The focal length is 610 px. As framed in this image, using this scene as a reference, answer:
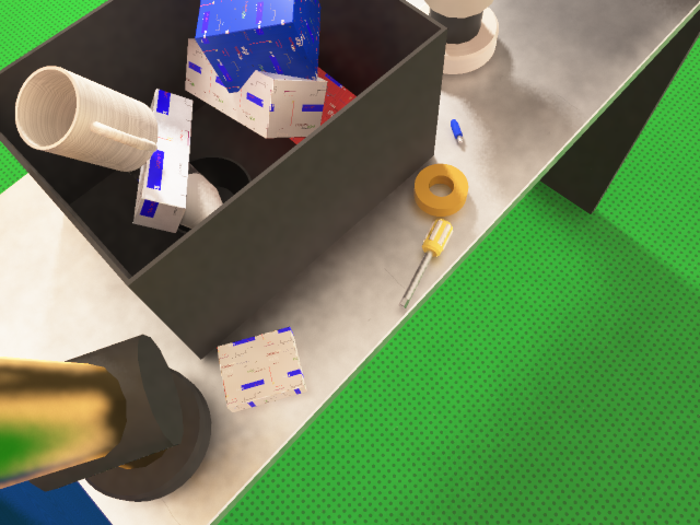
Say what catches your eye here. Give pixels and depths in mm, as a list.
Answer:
- box (259,38): 608 mm
- screwdriver (431,249): 731 mm

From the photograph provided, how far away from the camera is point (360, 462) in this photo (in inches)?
52.53

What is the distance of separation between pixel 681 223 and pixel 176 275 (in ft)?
4.601

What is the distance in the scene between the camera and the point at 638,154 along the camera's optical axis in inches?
64.14

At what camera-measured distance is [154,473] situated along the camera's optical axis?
0.626 metres

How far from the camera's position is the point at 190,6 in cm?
74.2

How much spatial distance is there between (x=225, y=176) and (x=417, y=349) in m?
0.781

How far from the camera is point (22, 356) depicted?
0.727 meters

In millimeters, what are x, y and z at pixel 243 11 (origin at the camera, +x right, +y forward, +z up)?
(-107, 608, 252)

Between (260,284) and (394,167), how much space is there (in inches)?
8.60

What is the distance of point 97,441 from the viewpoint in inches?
18.28

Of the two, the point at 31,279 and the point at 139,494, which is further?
the point at 31,279

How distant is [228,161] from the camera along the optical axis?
787 millimetres

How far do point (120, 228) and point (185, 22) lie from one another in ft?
0.896

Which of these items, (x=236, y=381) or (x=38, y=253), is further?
(x=38, y=253)

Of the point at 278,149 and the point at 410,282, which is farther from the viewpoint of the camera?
the point at 278,149

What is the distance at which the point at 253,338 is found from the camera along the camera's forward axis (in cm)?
69.1

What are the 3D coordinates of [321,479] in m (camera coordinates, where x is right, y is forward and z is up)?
(-0.063, 1.324, -0.474)
